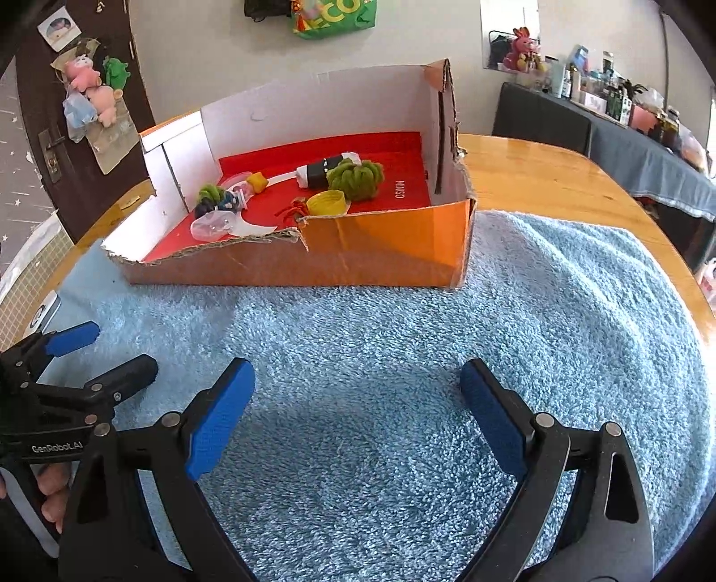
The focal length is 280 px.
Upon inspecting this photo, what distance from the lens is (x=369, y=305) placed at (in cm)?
14.8

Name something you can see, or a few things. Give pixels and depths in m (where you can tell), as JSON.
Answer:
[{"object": "cluttered side table", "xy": [627, 117]}, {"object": "dark door", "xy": [80, 195]}, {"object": "yellow cap", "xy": [328, 202], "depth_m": 0.203}]

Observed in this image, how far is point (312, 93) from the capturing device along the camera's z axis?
0.25 meters

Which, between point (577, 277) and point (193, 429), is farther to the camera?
point (577, 277)

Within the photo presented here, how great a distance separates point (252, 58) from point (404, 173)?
4.176 ft

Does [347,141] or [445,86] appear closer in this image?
[445,86]

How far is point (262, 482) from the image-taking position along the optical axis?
8.8cm

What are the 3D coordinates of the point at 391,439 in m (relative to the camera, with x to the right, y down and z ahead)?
(0.014, 0.061, 0.098)

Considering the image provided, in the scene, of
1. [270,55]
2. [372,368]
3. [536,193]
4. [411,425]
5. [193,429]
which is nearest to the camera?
[193,429]

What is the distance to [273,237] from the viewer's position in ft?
0.36

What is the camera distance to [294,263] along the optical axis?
14.0 cm

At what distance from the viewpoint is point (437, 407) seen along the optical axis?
0.10m

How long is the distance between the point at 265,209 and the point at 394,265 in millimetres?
155

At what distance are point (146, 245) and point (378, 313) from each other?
0.24m

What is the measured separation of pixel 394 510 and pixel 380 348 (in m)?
0.07

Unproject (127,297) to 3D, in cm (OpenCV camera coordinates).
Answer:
(-20.0, 1.0, 18.1)

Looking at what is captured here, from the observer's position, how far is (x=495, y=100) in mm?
942

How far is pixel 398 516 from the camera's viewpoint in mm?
75
